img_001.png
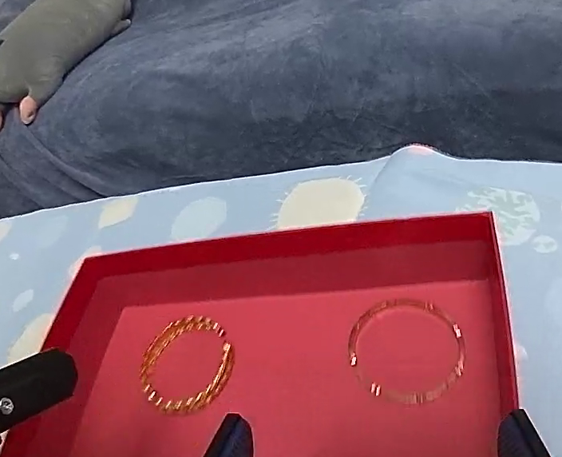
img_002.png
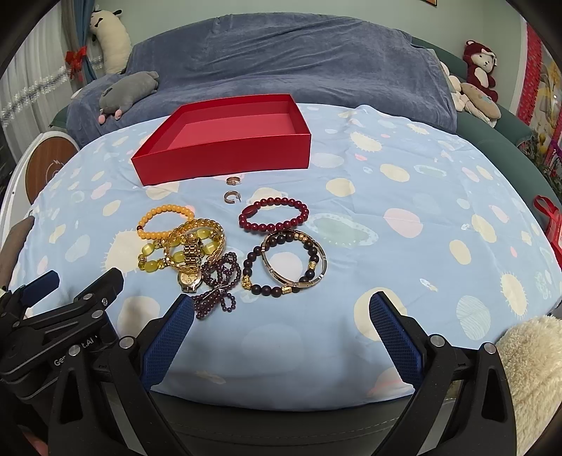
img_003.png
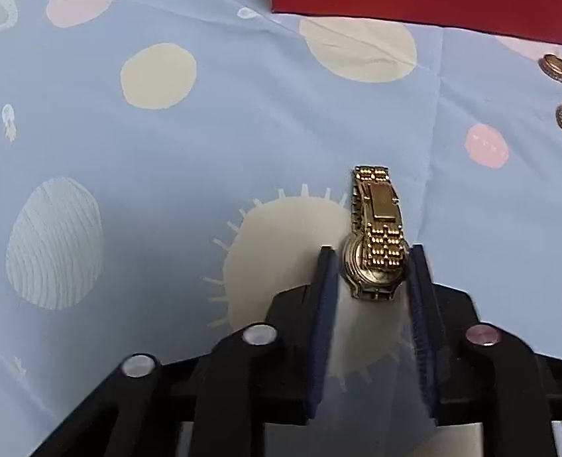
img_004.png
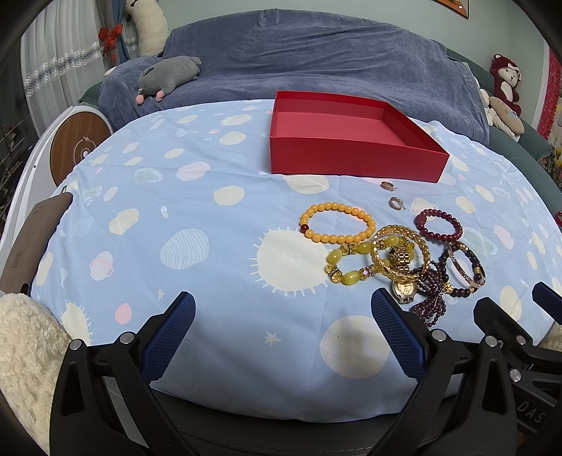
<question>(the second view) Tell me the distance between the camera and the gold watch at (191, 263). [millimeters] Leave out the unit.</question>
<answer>178</answer>
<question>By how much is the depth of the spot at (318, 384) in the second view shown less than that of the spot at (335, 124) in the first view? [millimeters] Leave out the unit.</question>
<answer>634</answer>
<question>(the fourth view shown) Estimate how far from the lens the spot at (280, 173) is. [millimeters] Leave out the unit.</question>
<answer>252</answer>
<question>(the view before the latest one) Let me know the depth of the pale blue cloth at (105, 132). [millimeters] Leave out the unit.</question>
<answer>150</answer>
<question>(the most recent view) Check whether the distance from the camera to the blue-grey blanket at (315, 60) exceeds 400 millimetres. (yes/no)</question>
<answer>yes</answer>
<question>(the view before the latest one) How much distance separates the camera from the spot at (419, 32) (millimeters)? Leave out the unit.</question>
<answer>162</answer>
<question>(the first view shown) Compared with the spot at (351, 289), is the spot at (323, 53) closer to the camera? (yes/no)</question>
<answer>no</answer>
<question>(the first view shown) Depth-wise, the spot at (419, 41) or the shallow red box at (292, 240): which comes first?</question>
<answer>shallow red box at (292, 240)</answer>
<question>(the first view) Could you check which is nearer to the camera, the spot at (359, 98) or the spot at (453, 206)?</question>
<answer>spot at (453, 206)</answer>
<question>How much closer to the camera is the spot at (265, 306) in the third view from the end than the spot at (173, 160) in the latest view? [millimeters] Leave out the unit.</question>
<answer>128</answer>
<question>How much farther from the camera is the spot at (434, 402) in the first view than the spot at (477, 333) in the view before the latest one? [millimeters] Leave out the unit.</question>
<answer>127</answer>
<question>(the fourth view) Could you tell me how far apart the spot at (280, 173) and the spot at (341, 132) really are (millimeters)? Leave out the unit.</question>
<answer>175</answer>
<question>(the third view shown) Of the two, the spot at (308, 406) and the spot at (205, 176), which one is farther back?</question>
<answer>spot at (205, 176)</answer>
